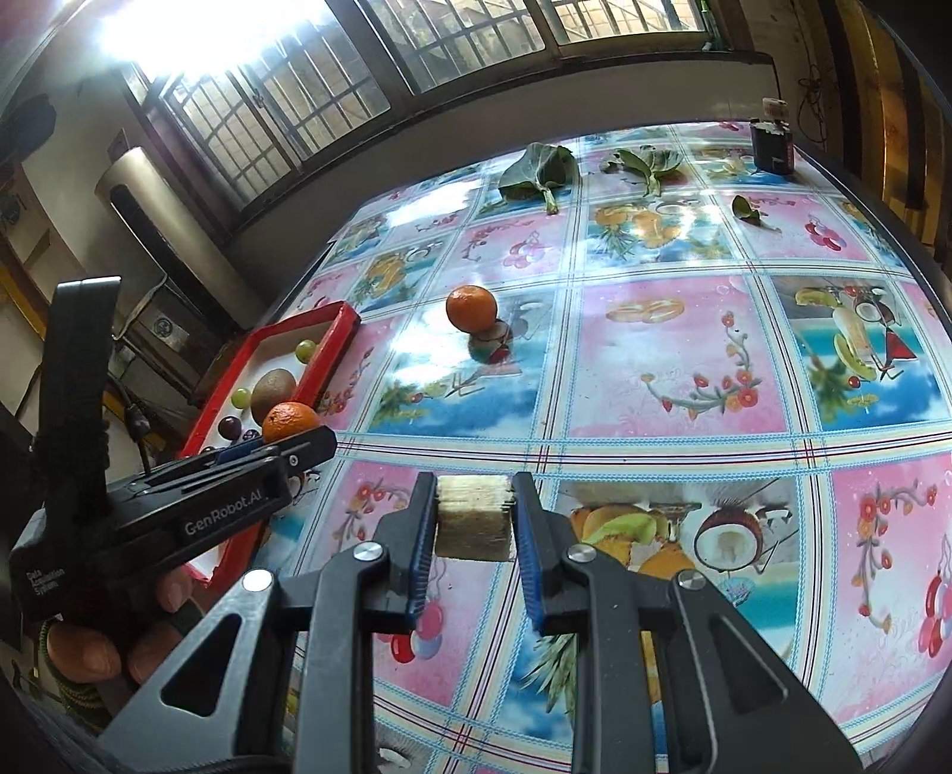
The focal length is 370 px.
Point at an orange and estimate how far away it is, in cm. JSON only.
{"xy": [470, 305], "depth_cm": 25.1}
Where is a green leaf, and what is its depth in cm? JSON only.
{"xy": [543, 168], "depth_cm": 39.3}
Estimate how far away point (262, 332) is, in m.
0.422
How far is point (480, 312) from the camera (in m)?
0.252
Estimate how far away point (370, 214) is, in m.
0.591
